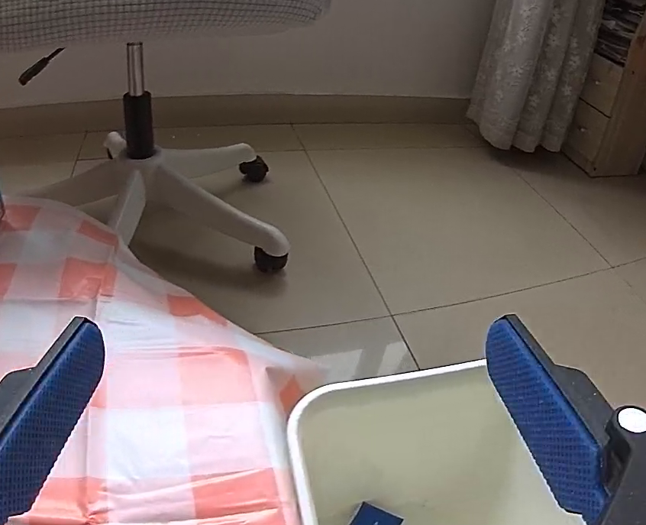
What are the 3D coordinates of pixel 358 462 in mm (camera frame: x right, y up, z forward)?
(35, -189, 415)

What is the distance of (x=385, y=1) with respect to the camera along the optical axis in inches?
46.25

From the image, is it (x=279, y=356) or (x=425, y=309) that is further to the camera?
(x=425, y=309)

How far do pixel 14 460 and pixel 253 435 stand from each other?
261 millimetres

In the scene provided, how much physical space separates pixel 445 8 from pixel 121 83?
969 millimetres

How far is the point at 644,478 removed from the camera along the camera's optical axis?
57 mm

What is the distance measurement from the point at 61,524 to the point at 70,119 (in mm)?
1180

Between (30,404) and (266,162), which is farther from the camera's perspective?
(266,162)

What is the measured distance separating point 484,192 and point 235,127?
2.306 feet

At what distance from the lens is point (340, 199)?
3.431 feet

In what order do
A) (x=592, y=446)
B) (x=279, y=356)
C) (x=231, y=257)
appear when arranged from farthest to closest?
1. (x=231, y=257)
2. (x=279, y=356)
3. (x=592, y=446)

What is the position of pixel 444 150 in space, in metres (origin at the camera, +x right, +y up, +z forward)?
(0.353, 0.315, 1.306)

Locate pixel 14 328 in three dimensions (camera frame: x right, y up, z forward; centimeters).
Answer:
(-26.1, -6.6, 33.8)

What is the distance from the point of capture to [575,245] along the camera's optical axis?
1017 millimetres

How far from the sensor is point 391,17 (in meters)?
1.208

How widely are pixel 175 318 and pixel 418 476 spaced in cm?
30.0

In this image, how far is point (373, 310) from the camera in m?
0.797

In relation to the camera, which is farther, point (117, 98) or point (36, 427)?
point (117, 98)

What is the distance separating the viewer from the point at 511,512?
39.0 centimetres

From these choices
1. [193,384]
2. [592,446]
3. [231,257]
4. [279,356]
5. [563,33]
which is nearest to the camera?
[592,446]

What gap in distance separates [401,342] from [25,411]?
70.4 cm

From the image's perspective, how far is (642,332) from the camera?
805mm

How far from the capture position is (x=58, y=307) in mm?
365
